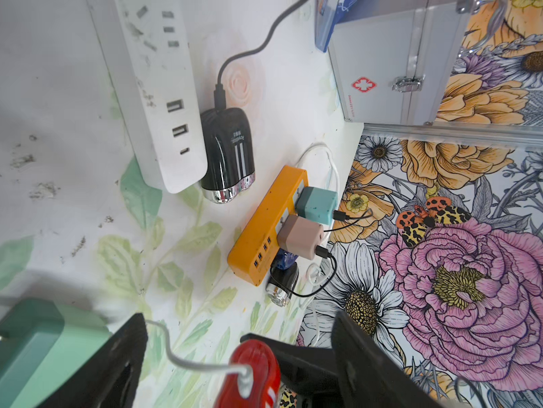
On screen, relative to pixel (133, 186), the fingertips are lower.
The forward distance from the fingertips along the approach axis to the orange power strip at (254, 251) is 15 centimetres.
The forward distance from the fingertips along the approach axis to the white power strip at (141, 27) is 8 centimetres.
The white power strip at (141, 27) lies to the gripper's left.
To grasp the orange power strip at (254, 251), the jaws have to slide right.
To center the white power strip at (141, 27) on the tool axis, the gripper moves 5 centimetres left and 11 centimetres up.
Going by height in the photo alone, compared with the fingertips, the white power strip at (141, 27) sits higher.
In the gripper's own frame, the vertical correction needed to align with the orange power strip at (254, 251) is 8 centimetres down.
